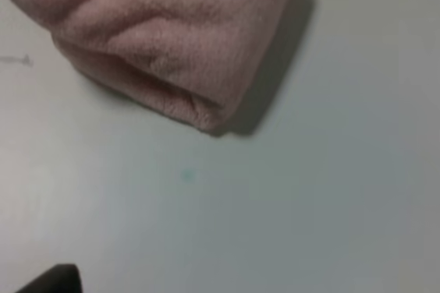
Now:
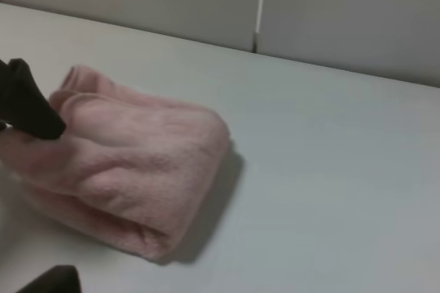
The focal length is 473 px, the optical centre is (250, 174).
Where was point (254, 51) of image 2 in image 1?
out of view
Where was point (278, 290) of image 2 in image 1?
[349, 169]
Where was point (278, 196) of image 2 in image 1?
[356, 50]
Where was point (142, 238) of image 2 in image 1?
[192, 106]
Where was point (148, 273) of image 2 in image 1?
[200, 145]
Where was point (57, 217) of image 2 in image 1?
[95, 76]
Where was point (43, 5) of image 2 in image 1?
out of view
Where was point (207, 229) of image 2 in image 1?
[267, 93]
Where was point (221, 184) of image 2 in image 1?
[285, 33]
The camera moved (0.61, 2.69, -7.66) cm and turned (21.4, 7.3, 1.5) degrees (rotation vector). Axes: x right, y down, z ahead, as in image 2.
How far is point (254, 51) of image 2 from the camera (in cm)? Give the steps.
Same point in image 1: out of view, so can't triangulate
Estimated depth ≈ 71.8 cm
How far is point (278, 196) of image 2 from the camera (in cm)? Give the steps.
Same point in image 1: (356, 50)
Lens distortion: small
Without the rotation = (356, 50) rotated by (-21.4, -7.3, -1.5) degrees = (291, 229)
Disparity in y = 229 − 196 = 33 px
Pixels from centre = 229 − 174 = 55 px
Depth = (focal length × move down − pixels from centre × move ahead) / disparity = (473 × 2.69 − 55 × (-7.66)) / 33 = (1272.37 − (-421.3)) / 33 = 1693.67 / 33 = 51.3 cm
